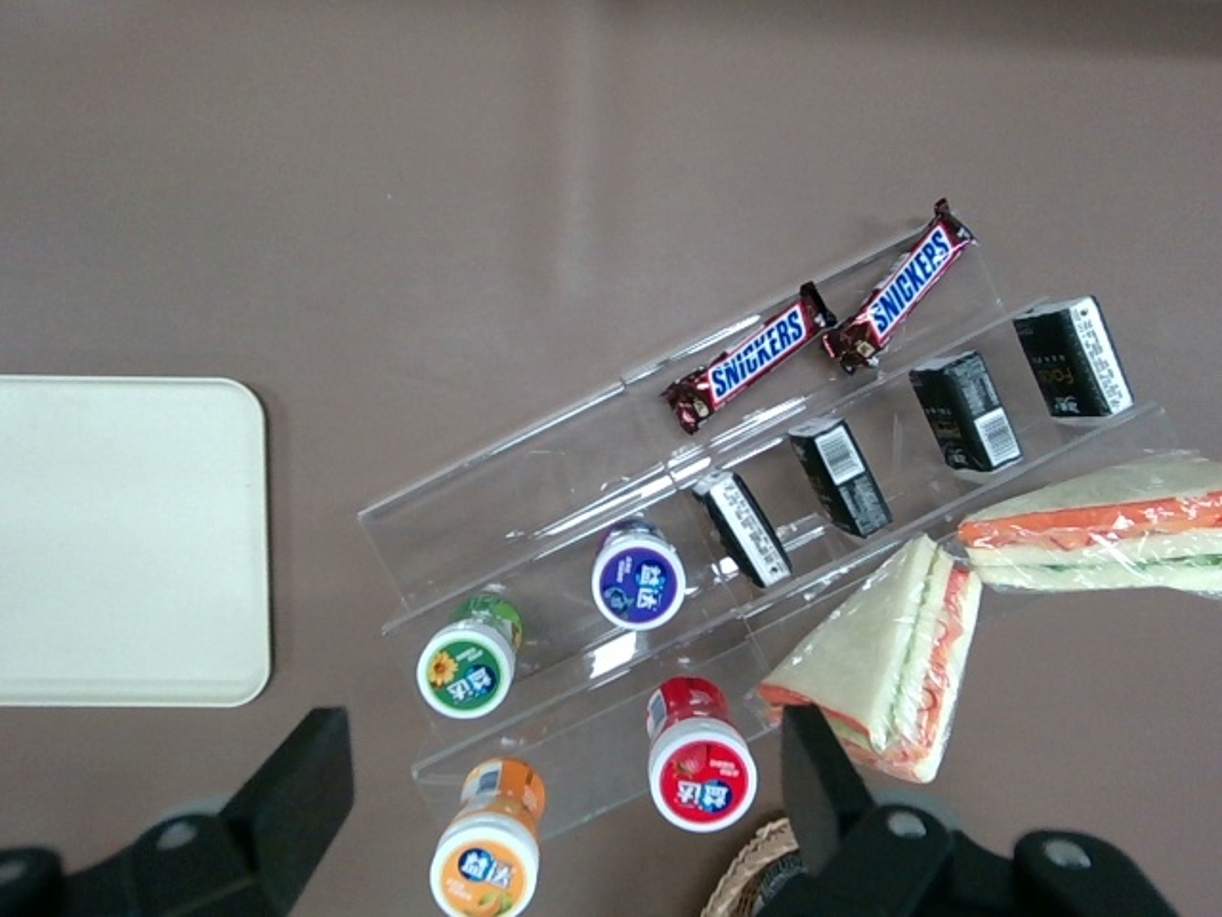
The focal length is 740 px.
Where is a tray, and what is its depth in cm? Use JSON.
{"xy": [126, 545], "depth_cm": 59.2}
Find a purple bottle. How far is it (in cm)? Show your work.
Position in the image: (636, 577)
Opposite edges: (592, 574), (684, 574)
Size in the image = 684 - 592 = 92 px
Actual size: about 5.4 cm
Distance from the camera = focal length * actual size / size in the image = 740 * 5.4 / 92 = 43.4 cm
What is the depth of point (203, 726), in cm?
60.4
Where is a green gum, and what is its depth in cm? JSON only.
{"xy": [468, 665], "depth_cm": 43.4}
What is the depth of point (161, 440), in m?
0.59
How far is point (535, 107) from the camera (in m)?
0.57
